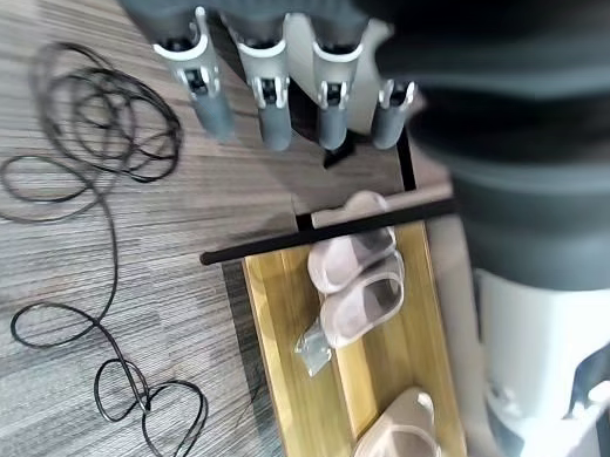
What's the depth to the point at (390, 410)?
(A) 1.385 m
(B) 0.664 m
B
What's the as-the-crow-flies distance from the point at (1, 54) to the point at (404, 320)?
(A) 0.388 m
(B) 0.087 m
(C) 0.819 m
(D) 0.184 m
C
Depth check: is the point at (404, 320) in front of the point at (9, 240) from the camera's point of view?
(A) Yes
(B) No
B
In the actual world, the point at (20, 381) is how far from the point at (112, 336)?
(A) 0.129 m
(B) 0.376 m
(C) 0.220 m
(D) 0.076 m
A
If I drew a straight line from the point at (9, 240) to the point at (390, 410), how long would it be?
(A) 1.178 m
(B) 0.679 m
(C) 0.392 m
B
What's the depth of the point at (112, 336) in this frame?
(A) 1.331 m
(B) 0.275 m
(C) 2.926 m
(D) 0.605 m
D
